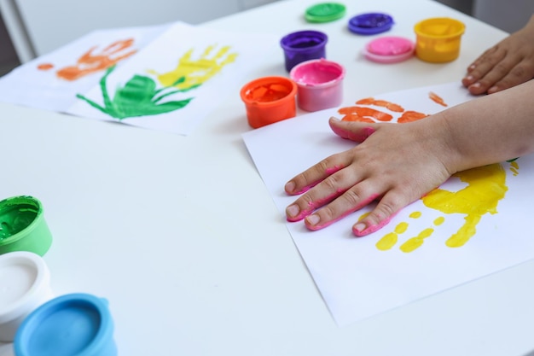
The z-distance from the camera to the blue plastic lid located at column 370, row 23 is 31.8 in.
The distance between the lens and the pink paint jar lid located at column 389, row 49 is 29.6 in.
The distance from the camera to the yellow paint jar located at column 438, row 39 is 28.2 in.
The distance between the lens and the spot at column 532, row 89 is 23.2 in.
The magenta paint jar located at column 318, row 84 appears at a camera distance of 26.9 in.
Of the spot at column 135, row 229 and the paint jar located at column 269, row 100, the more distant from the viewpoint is the paint jar located at column 269, row 100.
